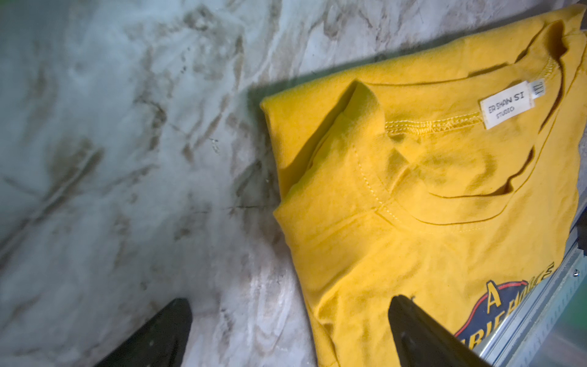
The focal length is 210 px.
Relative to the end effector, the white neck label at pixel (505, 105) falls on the right.
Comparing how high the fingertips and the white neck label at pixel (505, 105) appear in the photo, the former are lower.
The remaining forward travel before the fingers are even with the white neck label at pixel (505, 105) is 9.0cm.
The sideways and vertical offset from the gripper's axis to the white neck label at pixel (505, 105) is 15.0cm to the right and 7.2cm up.
